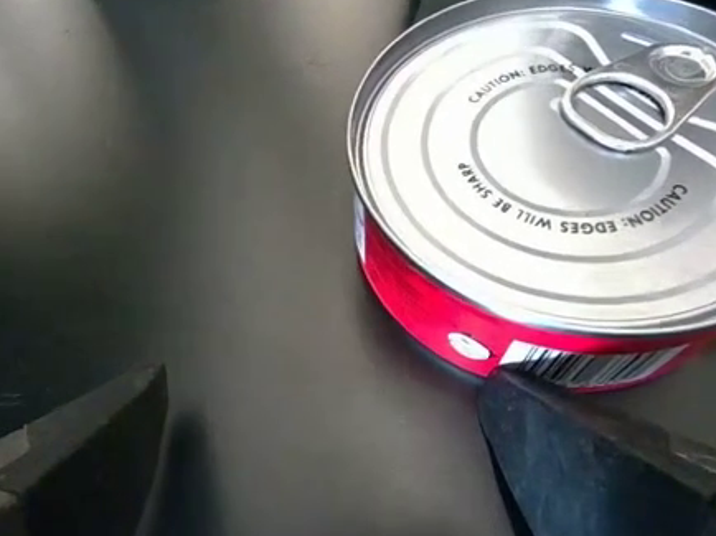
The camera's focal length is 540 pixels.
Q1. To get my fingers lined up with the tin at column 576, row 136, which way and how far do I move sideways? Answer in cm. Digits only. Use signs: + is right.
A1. 4.4

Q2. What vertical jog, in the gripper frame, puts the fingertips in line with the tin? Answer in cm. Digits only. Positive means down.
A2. -4.9

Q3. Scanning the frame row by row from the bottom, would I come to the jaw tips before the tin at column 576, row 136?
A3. yes

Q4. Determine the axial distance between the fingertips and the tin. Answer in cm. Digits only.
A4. 0.5

